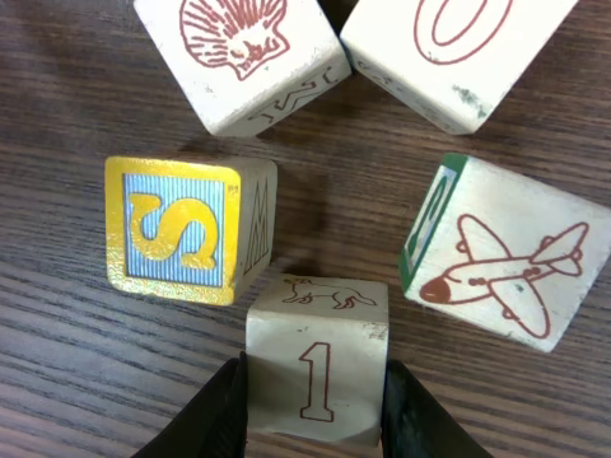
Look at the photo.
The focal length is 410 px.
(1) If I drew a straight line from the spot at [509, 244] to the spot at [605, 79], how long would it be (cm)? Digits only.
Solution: 5.2
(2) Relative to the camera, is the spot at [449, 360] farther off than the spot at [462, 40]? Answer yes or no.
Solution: yes
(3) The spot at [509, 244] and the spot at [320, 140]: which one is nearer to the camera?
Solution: spot at [509, 244]
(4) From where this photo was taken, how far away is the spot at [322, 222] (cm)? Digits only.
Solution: 11.1
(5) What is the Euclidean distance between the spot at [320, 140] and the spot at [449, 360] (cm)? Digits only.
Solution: 7.0
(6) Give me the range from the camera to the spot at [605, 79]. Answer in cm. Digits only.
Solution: 9.2
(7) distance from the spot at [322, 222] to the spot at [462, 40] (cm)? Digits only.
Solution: 5.6
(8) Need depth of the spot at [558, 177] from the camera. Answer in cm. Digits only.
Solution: 9.8
